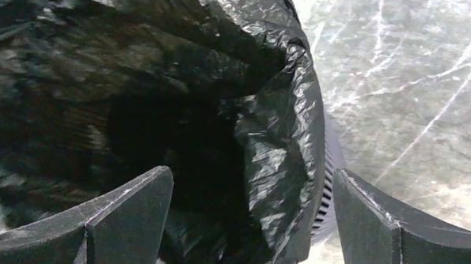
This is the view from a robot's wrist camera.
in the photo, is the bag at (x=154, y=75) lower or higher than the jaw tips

higher

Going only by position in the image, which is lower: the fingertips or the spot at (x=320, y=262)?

the spot at (x=320, y=262)

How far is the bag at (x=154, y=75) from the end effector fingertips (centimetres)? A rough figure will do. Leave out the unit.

18

